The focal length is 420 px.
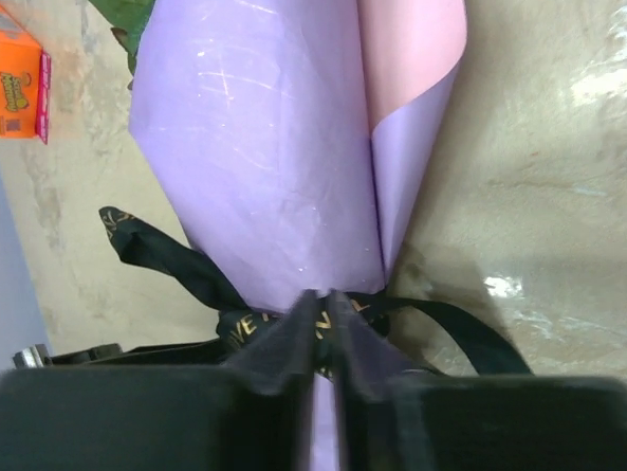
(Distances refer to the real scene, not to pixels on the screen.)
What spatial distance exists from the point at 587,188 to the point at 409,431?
165mm

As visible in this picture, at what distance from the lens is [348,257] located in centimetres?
19.2

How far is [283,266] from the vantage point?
196 mm

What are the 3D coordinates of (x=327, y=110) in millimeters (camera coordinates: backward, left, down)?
(-179, -6, -53)

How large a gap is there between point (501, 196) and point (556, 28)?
67 millimetres

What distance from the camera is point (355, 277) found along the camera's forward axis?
0.639 feet

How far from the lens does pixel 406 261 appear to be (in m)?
0.22

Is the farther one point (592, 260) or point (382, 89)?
point (382, 89)

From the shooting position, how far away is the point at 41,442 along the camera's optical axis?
3.1 cm

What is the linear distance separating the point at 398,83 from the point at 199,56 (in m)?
0.09

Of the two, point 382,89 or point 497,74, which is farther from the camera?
point 382,89

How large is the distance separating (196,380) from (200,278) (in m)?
0.20

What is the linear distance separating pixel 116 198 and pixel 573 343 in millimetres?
384

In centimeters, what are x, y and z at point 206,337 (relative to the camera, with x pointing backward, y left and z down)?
(-34.9, 9.0, 8.5)

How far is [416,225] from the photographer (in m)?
0.21

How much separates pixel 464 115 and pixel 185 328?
29.1cm

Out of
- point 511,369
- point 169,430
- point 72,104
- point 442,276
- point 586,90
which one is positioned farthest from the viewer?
point 72,104

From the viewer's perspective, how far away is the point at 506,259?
183mm

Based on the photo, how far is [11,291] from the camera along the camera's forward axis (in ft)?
2.00

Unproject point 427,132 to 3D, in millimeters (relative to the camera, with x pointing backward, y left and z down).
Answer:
(-171, -47, -42)

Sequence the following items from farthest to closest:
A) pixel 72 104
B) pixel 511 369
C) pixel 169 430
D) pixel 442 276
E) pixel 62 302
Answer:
1. pixel 62 302
2. pixel 72 104
3. pixel 442 276
4. pixel 511 369
5. pixel 169 430

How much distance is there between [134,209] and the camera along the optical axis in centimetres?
38.3

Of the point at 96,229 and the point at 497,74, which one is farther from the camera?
the point at 96,229
